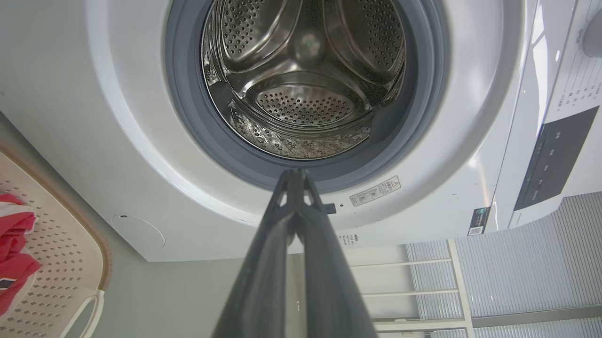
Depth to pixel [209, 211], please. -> 40.4 cm
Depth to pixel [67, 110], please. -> 31.5 cm
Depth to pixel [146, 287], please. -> 55.0 cm
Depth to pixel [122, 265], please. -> 50.6 cm
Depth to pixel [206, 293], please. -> 74.4 cm
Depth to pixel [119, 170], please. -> 37.0 cm
